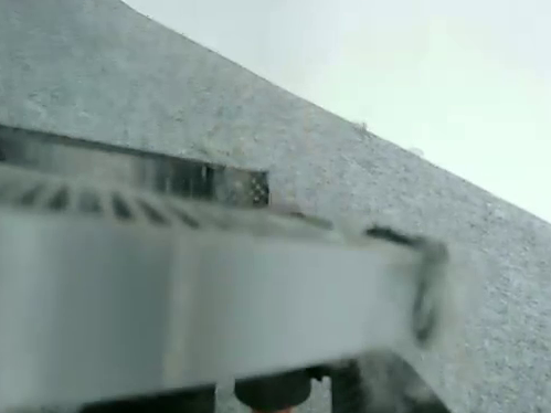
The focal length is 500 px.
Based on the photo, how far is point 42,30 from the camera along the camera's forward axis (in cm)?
53.7

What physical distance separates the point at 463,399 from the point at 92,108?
1.152 ft

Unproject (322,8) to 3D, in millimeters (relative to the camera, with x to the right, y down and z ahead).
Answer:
(47, -195, 492)

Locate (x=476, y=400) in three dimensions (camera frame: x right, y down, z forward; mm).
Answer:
(105, 101, 254)

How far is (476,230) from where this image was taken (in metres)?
0.39

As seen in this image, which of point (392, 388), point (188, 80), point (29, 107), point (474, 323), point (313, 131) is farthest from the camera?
point (188, 80)

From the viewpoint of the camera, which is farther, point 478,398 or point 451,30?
point 451,30

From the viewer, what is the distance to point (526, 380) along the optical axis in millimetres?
272

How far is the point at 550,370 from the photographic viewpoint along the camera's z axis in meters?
0.28

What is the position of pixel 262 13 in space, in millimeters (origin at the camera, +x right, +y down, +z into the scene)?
(-14, -206, 538)

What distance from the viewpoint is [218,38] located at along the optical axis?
0.59 metres

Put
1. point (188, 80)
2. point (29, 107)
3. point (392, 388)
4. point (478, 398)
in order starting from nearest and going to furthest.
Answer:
point (392, 388), point (478, 398), point (29, 107), point (188, 80)

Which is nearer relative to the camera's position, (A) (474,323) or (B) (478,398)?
(B) (478,398)

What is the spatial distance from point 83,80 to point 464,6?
340 millimetres

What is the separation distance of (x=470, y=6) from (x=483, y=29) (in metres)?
0.02

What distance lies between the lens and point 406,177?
441mm

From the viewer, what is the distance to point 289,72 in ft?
1.77

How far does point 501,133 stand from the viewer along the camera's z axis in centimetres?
42.9

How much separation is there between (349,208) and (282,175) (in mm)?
61

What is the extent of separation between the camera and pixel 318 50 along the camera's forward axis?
51.0cm

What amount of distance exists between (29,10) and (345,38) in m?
0.36

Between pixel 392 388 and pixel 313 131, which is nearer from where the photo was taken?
pixel 392 388

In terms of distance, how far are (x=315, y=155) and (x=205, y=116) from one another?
0.10 meters
